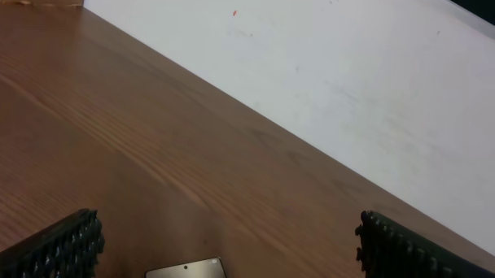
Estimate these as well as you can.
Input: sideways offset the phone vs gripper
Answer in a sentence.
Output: The off-center distance of the phone from the gripper centerline is 0.02 m left.
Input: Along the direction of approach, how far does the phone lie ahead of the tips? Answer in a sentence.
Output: The forward distance from the fingertips along the tool axis to the phone is 0.10 m.
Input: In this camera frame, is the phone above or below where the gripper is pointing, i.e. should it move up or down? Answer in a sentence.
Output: Per the wrist feed, pointing the jaws at the phone needs a move down.
